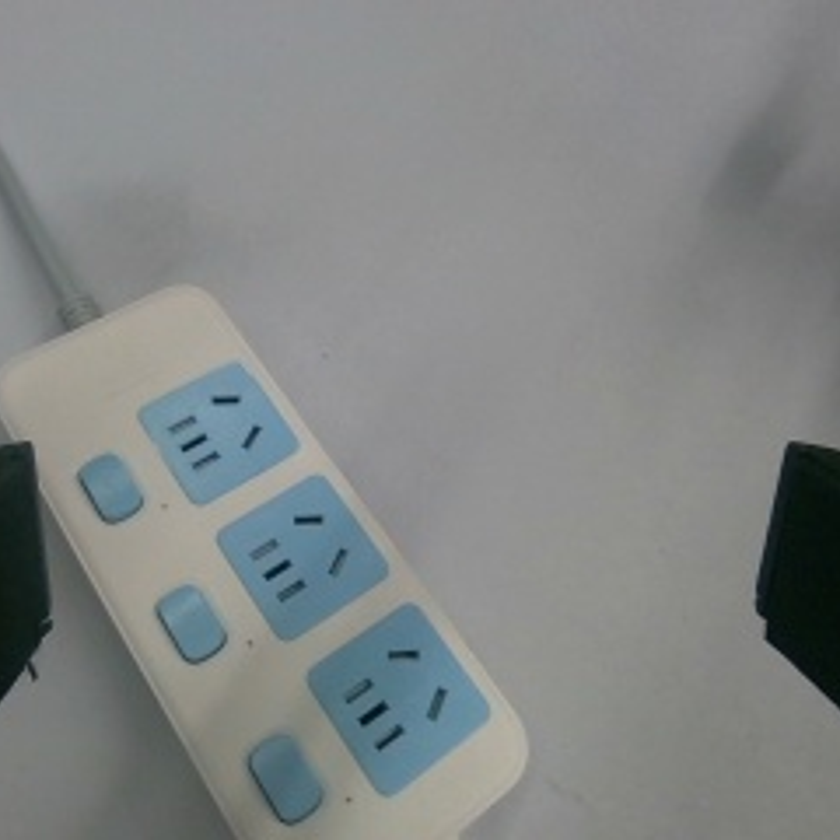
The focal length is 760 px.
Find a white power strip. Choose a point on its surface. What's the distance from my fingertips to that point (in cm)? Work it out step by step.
Where the fingertips would meet: pixel (397, 470), depth ≈ 11.4 cm
White power strip: pixel (341, 712), depth ≈ 18.1 cm
Ahead = object depth - fingertip depth = 18.1 - 11.4 = 6.7 cm
Right of the fingertips ≈ -0.8 cm
Down from the fingertips ≈ 6.2 cm
Total distance = √(ahead² + right² + down²) = √(6.7² + (-0.8)² + 6.2²) = 9.2 cm
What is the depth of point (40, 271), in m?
0.263
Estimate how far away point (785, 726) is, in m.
0.221
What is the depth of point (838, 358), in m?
0.285
